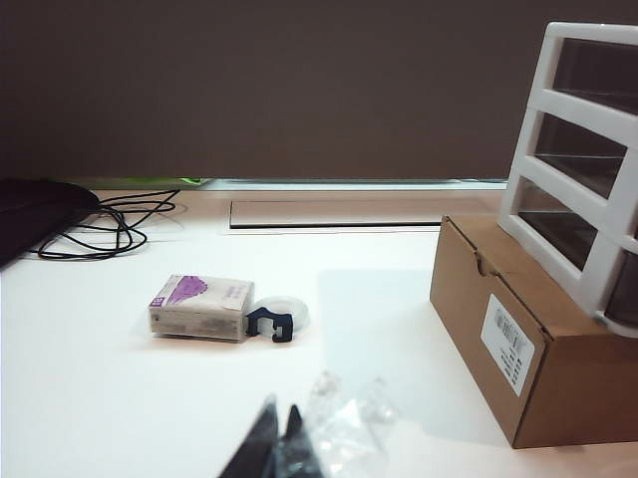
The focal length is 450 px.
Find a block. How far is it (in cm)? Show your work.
Location: (200, 308)
Edge pixels: (150, 304), (248, 311)
Span in pixels = sqrt((248 - 150)**2 + (311 - 304)**2) = 98 px
Physical span ~ 8.1 cm
Depth = focal length * physical span / span in pixels = 450 * 8.1 / 98 = 37.2 cm
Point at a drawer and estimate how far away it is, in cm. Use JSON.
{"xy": [588, 169], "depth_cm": 31.4}
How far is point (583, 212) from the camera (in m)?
0.284
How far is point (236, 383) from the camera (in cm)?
34.1
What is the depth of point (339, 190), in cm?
72.4
